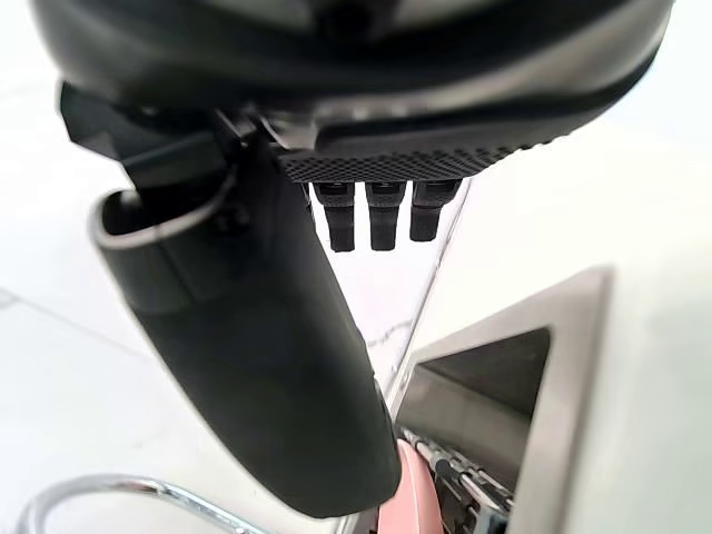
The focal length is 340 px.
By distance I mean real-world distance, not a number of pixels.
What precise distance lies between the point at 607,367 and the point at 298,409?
0.261 ft

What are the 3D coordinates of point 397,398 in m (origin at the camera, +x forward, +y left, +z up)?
(0.422, -0.045, -0.158)

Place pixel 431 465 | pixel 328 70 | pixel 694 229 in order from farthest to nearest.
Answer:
pixel 431 465, pixel 694 229, pixel 328 70

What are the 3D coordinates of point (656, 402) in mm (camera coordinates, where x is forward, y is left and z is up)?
(74, -66, -29)

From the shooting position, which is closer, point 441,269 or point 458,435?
point 458,435

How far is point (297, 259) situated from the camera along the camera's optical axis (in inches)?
2.15

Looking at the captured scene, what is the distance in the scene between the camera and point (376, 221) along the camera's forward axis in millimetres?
162

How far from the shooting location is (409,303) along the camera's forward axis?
1.952 ft

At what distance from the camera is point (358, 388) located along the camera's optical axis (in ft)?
0.22

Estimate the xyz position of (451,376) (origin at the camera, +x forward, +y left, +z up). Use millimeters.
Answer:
(369, -99, -114)

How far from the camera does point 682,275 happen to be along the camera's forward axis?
3.40 inches

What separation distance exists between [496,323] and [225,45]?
167 millimetres

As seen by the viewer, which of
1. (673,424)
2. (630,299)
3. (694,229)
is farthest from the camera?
(694,229)

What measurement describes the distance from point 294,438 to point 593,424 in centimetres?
7.3

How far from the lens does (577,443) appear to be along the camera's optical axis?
84 mm

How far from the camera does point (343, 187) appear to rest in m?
0.13

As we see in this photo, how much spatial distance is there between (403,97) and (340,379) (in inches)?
1.91

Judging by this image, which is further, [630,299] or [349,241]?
[349,241]

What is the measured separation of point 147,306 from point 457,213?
643mm

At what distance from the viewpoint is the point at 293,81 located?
44mm

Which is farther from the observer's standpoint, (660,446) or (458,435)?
(458,435)

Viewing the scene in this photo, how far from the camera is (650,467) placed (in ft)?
0.23

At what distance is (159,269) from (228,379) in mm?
21
